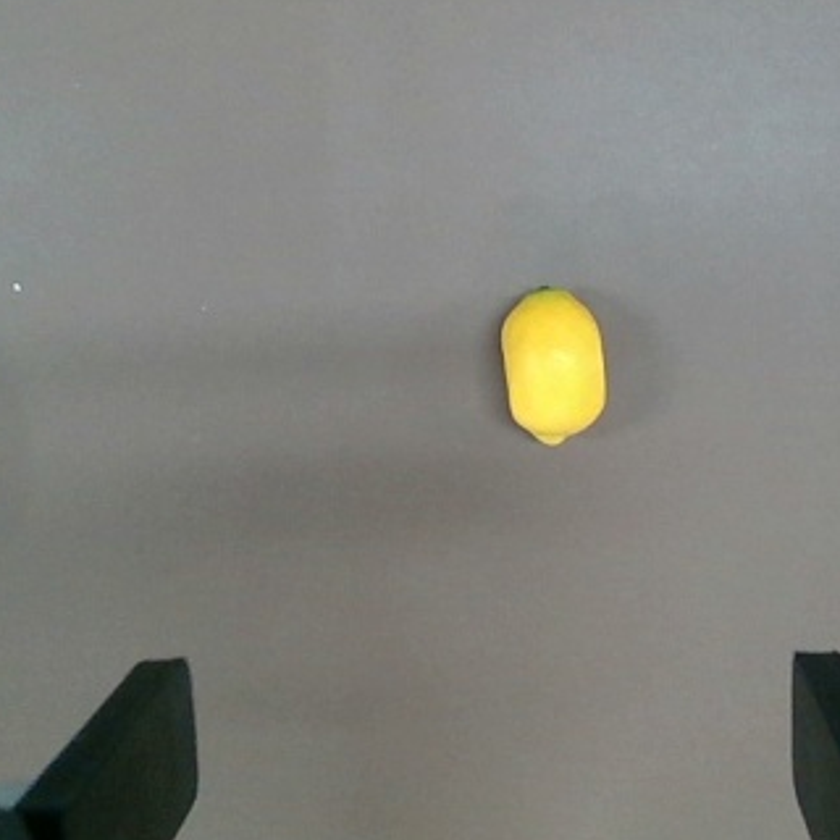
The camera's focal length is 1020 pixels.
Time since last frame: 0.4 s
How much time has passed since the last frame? 0.4 s
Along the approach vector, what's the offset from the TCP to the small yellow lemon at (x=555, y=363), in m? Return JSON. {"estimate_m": 0.407}
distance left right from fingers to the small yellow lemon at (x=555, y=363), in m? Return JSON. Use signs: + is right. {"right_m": 0.012}
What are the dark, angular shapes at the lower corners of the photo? The gripper's fingers
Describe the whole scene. A single yellow lemon lies on a plain grey surface, with soft shadows around it. Two dark gripper fingers reach in from the bottom left and bottom right corners. The rest of the surface is mostly bare, apart from a few tiny white specks.
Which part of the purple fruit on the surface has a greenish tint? The fruit is yellow, not purple, and its greenish tint is at the top end.
